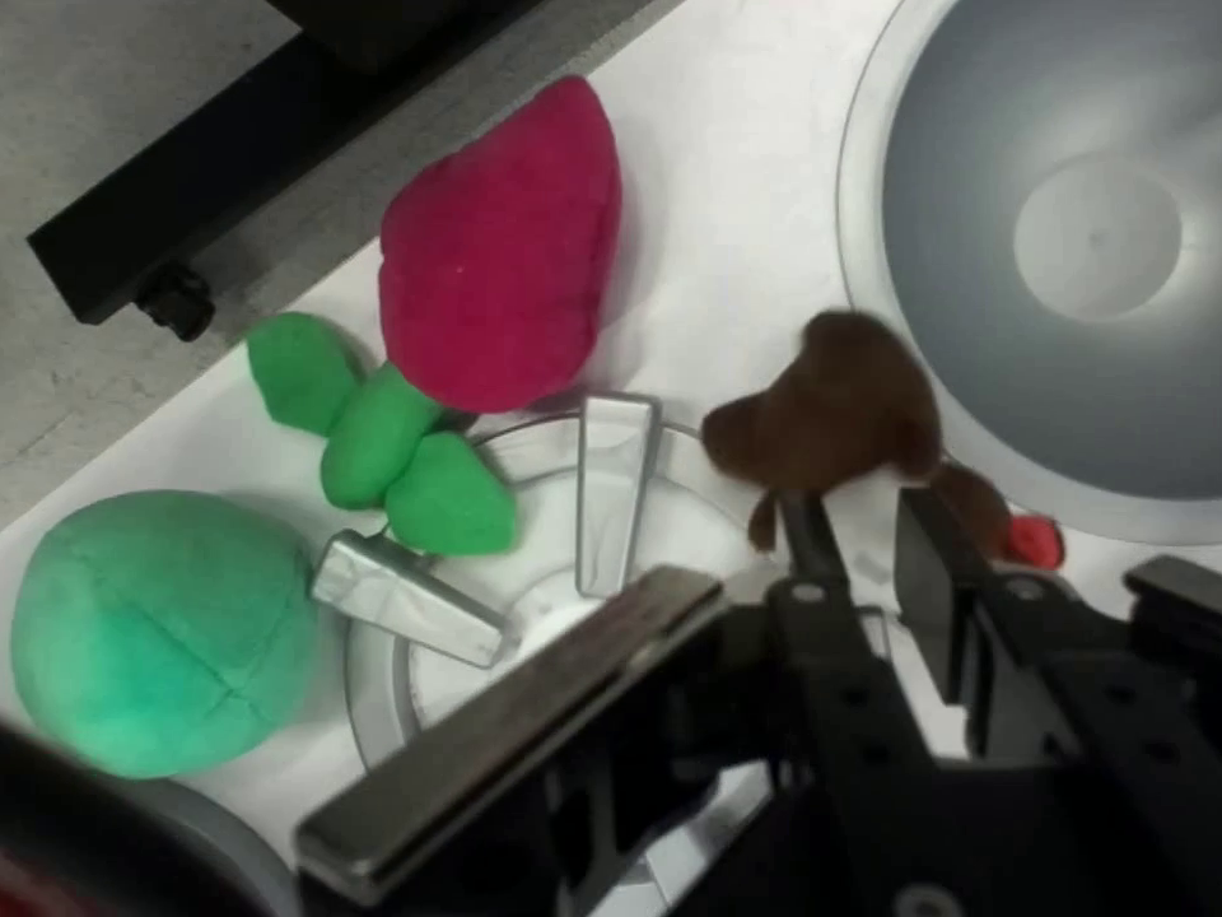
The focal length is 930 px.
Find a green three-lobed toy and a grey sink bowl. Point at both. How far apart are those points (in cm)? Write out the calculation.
Green three-lobed toy: at (378, 440), depth ≈ 23.2 cm
Grey sink bowl: at (1167, 419), depth ≈ 22.9 cm
Difference across the image ≈ 19.5 cm
Depth difference = 23.2 − 22.9 = 0.3 cm
Total distance = √(difference across the image² + depth difference²) = √(19.5² + 0.3²) = 19.5 cm
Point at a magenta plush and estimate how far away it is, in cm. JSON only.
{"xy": [500, 247], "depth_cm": 19.8}
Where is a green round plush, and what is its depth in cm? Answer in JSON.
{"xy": [169, 632], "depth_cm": 19.7}
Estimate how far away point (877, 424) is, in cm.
19.0
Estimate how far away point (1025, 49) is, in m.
0.233
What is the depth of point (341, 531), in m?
0.230
